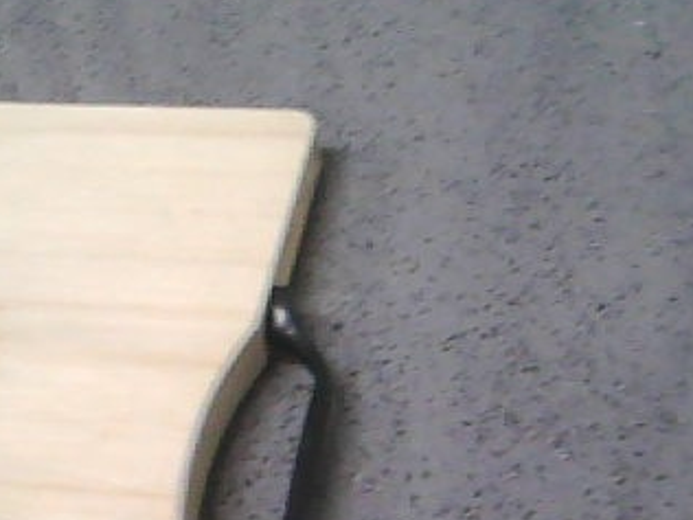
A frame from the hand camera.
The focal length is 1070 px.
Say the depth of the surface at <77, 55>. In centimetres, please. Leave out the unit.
42.3
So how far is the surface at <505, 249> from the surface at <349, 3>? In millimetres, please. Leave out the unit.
164
